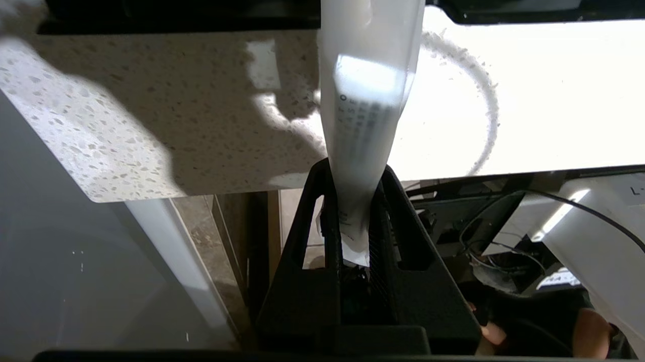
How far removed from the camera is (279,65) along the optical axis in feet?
0.550

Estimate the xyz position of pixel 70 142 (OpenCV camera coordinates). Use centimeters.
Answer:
(-14.3, -2.2, 18.5)

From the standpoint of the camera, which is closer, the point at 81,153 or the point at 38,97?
the point at 38,97

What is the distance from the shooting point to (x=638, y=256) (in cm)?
37.2

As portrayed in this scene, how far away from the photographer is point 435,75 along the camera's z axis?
18.3 cm

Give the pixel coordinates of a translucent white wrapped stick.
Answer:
(368,100)

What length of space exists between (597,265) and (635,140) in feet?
0.822

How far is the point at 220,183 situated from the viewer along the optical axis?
224 millimetres

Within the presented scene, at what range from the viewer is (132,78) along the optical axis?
161mm

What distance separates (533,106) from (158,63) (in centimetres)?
22.0

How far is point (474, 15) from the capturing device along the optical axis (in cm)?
11.0

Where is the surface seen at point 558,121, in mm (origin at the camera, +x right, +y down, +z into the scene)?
(159, -40, 222)

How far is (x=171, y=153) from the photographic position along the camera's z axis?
20.0 centimetres

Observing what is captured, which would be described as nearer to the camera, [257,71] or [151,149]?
[257,71]

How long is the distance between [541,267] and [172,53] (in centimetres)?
56.9

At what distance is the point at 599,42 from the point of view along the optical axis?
18.0 cm

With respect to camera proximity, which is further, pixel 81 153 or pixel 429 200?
pixel 429 200

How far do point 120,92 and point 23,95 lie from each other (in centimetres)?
4.4
